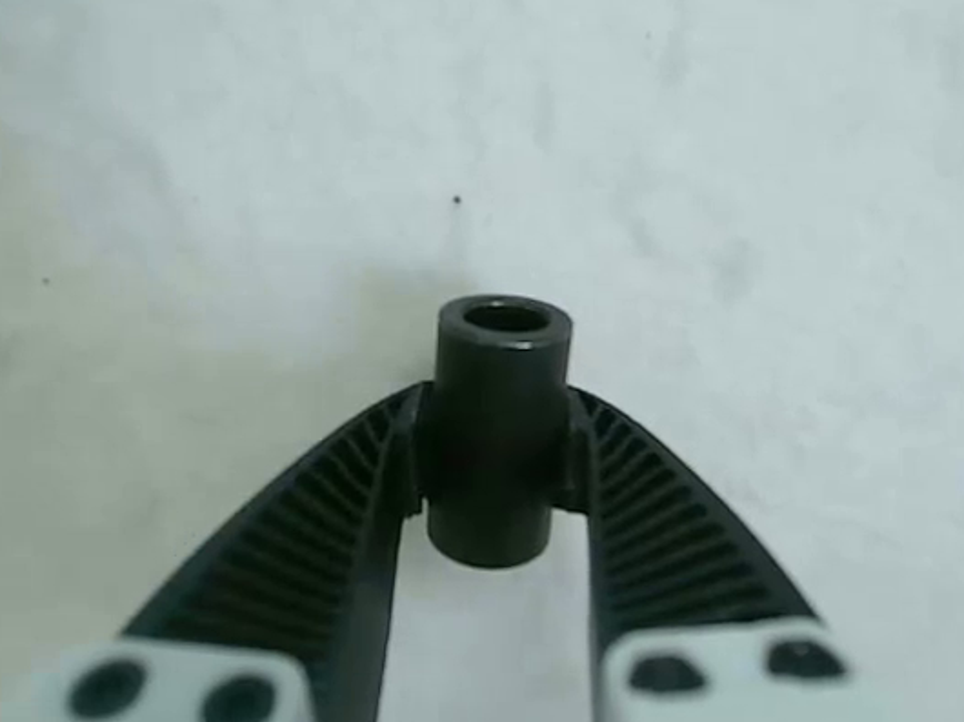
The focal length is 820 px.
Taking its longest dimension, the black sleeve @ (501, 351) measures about 4.0 cm.
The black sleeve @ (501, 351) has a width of 2.1 cm.
